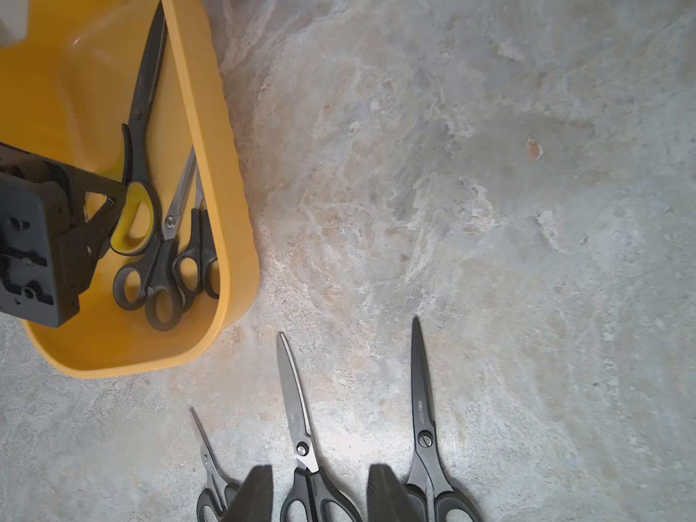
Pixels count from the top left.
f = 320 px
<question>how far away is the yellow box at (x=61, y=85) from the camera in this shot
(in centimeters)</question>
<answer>approx. 25.8 centimetres</answer>
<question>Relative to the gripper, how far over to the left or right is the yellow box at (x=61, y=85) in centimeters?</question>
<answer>21.2 centimetres to the left</answer>
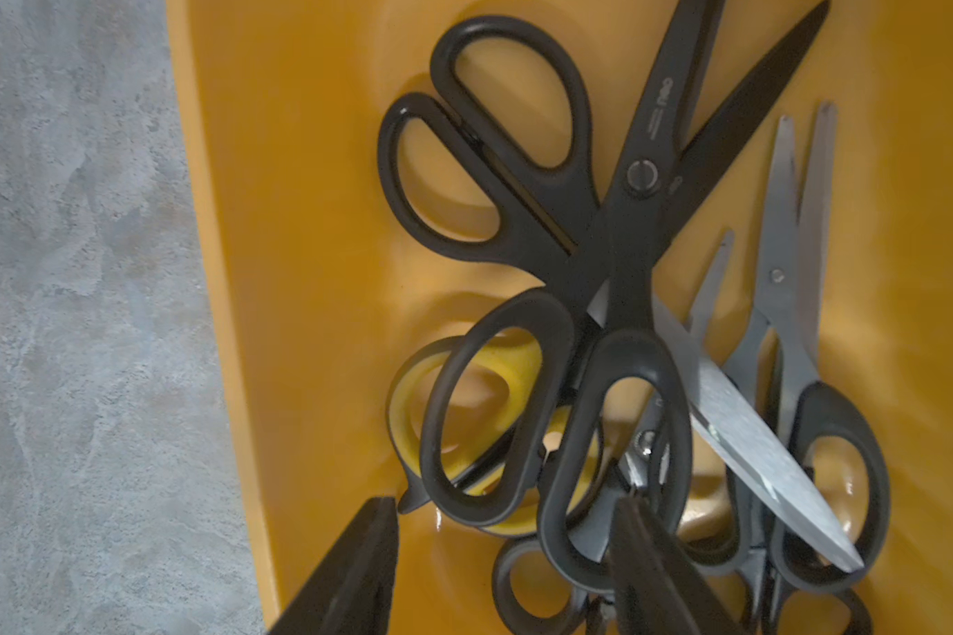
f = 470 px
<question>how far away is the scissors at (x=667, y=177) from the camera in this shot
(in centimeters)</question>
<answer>approx. 12.2 centimetres</answer>
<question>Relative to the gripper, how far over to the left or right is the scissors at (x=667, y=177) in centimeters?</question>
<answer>4.2 centimetres to the right</answer>
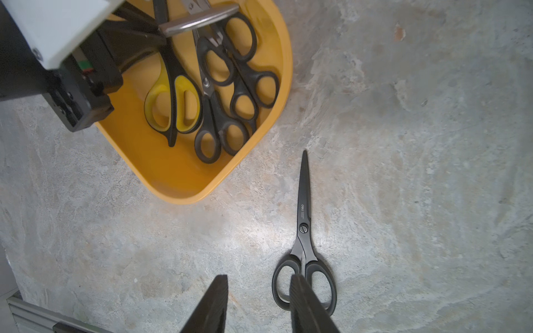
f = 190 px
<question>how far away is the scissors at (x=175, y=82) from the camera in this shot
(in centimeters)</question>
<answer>approx. 20.0 centimetres</answer>
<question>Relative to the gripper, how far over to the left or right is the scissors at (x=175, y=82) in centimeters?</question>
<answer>9.1 centimetres to the left</answer>
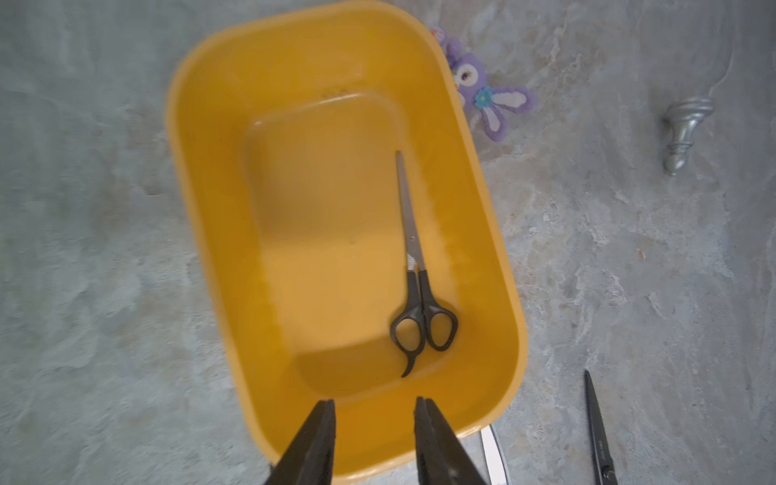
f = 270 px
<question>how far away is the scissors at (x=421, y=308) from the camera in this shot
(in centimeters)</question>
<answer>approx. 20.2 centimetres</answer>
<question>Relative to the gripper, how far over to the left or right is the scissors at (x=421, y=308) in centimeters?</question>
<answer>3.2 centimetres to the right</answer>
